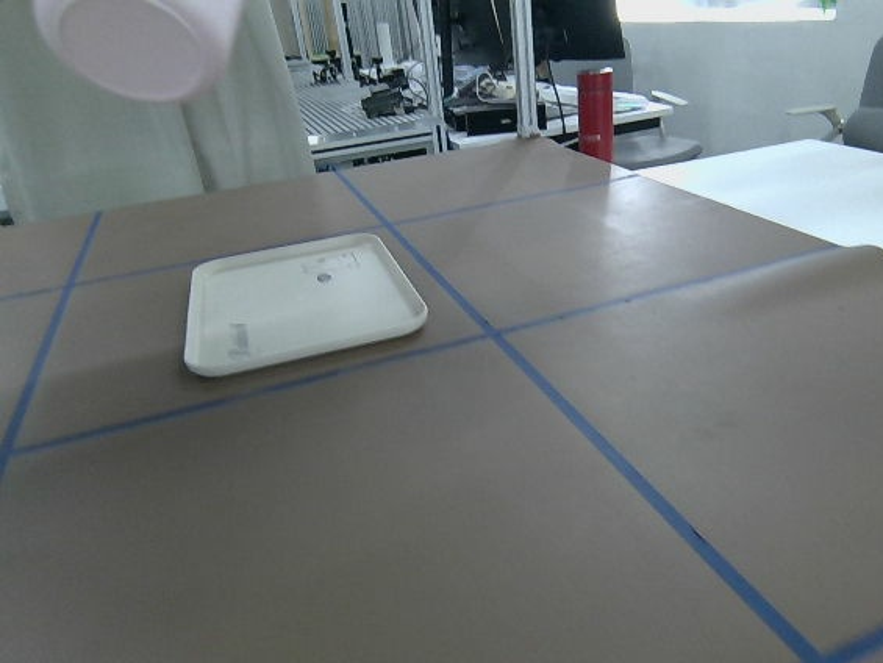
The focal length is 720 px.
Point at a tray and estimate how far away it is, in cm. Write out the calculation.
Pixel: (283, 304)
Opposite edges: (187, 325), (404, 276)
Size in pixels = √((404 - 187)² + (325 - 276)²) = 222 px
Actual size ≈ 22.4 cm
Depth = focal length × actual size / size in pixels = 720 × 22.4 / 222 = 72.6 cm
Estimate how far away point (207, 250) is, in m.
0.958
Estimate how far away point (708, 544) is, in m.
0.396
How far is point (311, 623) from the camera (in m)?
0.371
